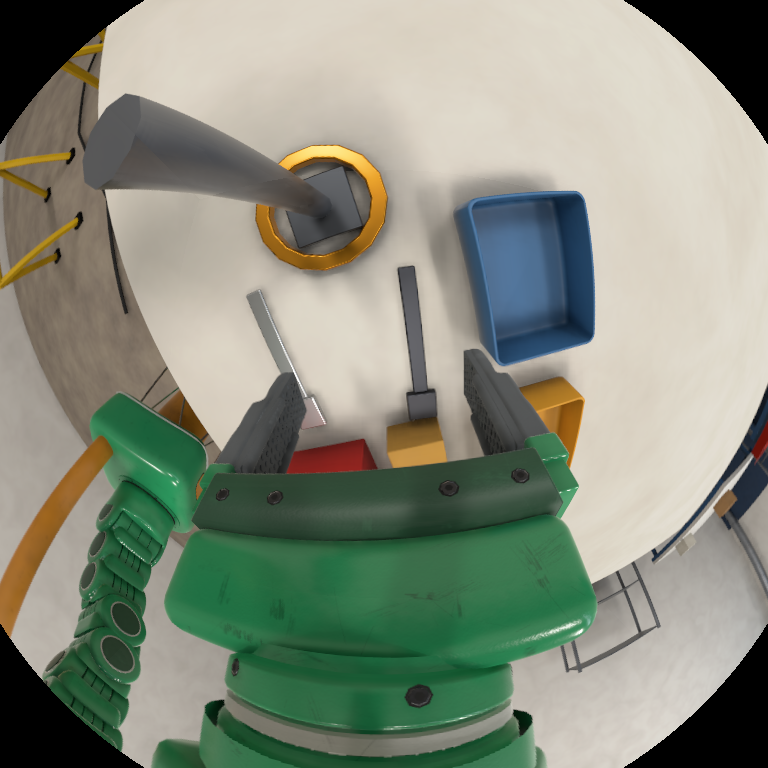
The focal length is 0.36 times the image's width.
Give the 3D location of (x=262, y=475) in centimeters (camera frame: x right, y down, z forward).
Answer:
(-3.4, 2.6, 6.9)

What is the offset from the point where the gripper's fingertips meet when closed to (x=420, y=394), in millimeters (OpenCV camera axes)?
(40, 12, 129)

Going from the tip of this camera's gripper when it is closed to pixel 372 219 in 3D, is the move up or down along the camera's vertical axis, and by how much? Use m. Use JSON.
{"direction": "up", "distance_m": 0.132}

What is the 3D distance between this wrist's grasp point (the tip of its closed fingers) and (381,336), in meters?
0.12

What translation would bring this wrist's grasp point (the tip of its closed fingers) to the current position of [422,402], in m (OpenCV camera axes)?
(0.043, 0.021, 0.134)

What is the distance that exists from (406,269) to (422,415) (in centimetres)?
15.5

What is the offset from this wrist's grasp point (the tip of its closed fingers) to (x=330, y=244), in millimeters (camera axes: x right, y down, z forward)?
(-45, -122, 62)

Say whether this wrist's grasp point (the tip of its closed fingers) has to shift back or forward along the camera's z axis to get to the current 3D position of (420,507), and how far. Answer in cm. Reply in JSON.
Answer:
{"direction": "back", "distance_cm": 9.8}

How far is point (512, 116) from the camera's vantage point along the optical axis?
0.14 metres

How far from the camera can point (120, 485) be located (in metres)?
0.37

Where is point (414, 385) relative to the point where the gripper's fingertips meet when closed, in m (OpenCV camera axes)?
(0.034, 0.003, 0.129)

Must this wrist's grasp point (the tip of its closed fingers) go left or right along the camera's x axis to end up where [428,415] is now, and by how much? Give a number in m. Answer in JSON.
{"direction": "right", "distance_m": 0.051}

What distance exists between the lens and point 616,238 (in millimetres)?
193

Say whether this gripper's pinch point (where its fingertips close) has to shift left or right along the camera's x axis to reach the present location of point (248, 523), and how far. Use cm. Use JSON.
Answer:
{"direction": "left", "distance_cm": 3.1}

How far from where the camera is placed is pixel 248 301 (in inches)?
9.29

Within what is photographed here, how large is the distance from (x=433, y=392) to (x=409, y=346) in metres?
0.06

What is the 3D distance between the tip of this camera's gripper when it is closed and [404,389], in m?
0.14

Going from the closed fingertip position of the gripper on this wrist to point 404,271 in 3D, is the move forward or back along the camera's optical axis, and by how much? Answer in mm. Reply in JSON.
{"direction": "forward", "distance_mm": 71}

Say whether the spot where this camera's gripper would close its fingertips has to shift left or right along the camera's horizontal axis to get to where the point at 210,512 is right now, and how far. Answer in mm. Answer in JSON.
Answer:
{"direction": "left", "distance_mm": 45}
